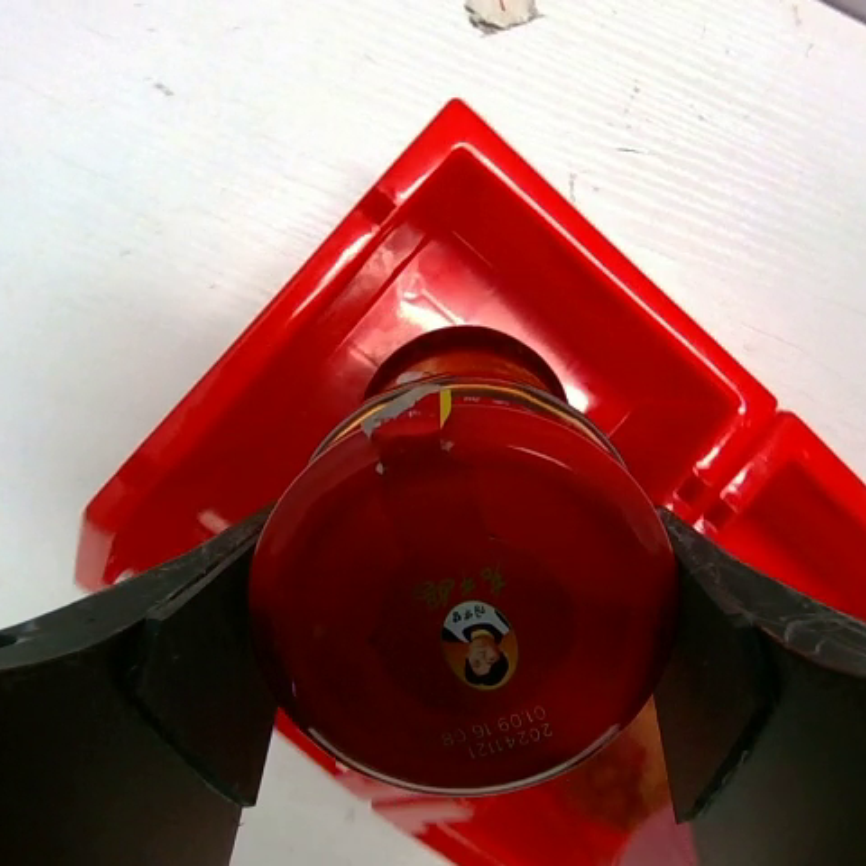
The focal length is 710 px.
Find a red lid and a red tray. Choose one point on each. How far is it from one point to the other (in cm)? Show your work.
Red lid: pixel (462, 590), depth: about 10.2 cm
Red tray: pixel (479, 253), depth: about 23.2 cm
Gap in the image plane: about 8.3 cm
Depth gap = 23.2 - 10.2 = 13.0 cm
Straight-line distance = sqrt(gap in the image plane^2 + depth gap^2) = sqrt(8.3^2 + 13.0^2) = 15.4 cm
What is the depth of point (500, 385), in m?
0.117
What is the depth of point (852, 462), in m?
0.279
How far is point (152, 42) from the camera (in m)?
0.237
